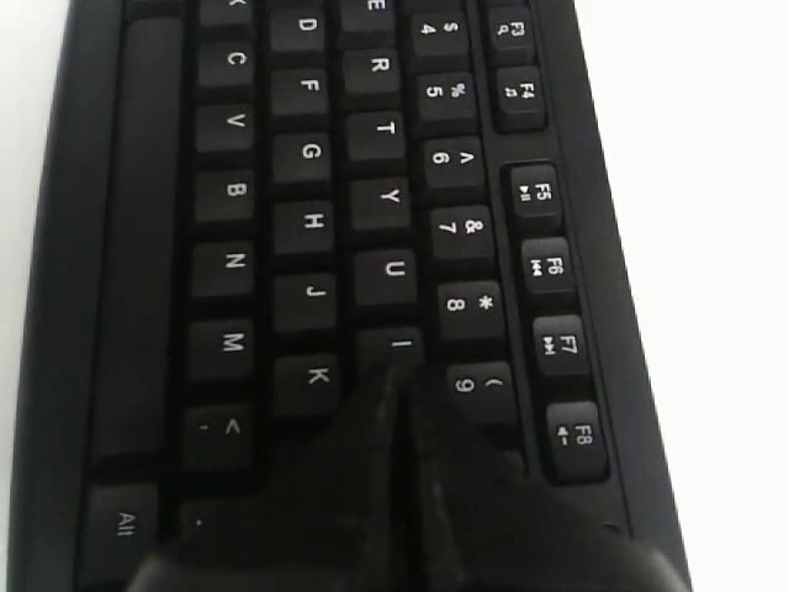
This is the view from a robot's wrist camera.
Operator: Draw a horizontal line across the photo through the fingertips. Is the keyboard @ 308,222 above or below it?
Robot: Above.
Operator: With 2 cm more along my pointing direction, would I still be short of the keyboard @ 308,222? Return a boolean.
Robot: True
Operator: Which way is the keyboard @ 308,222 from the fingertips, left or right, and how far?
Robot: 0.8 in left.
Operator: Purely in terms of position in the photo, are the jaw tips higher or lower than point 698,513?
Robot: Higher.
